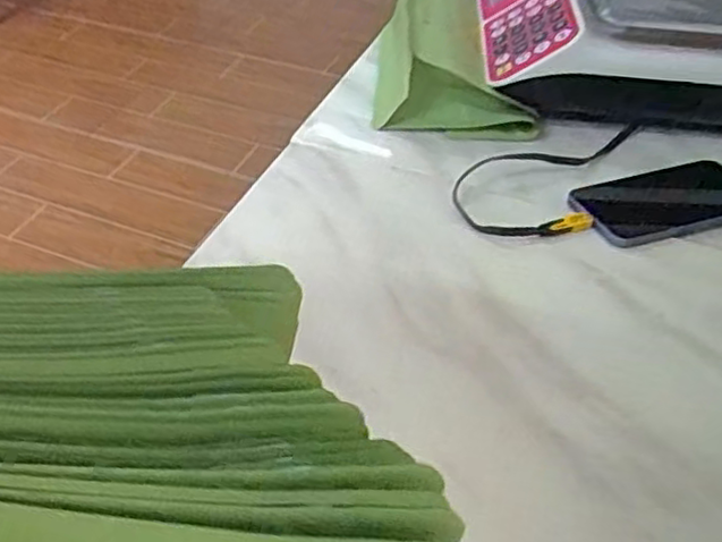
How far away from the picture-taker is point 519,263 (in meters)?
0.580

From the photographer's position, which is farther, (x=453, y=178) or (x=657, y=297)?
(x=453, y=178)

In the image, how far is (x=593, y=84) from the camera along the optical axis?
0.692m

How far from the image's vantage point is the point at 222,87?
2211 mm

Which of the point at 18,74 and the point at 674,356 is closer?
the point at 674,356

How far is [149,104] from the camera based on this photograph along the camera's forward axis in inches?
85.61

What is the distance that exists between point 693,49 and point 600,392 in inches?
13.24

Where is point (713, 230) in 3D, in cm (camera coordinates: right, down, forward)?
(27.2, -3.1, 63.4)

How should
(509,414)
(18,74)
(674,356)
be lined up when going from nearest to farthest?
(509,414) < (674,356) < (18,74)

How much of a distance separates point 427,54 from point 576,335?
0.287 meters

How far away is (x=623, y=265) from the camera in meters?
0.583

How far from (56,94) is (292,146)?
5.519 feet

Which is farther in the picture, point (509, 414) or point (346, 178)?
point (346, 178)

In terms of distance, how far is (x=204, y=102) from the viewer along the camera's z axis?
215.0 centimetres

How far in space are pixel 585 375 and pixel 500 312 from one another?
0.226 feet

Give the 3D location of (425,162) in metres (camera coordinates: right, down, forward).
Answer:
(0.054, -0.093, 0.675)

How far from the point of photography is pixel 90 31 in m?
2.370

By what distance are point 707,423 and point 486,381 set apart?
5.12 inches

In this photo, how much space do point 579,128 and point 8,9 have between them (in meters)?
2.231

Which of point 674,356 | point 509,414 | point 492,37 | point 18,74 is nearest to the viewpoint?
point 509,414

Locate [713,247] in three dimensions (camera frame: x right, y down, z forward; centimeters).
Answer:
(26.4, -1.7, 61.5)

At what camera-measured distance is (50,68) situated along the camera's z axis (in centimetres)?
217.5

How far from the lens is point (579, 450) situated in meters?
0.460
